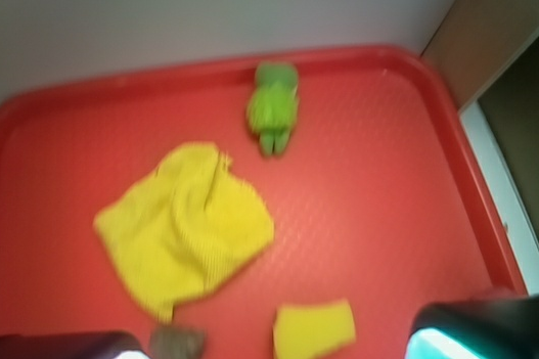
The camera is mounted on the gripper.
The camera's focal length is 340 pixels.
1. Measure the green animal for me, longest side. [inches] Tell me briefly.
3.1 inches, roughly.
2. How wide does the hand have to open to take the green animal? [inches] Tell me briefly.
Maybe 1.6 inches.
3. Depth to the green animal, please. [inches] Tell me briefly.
Roughly 10.6 inches.
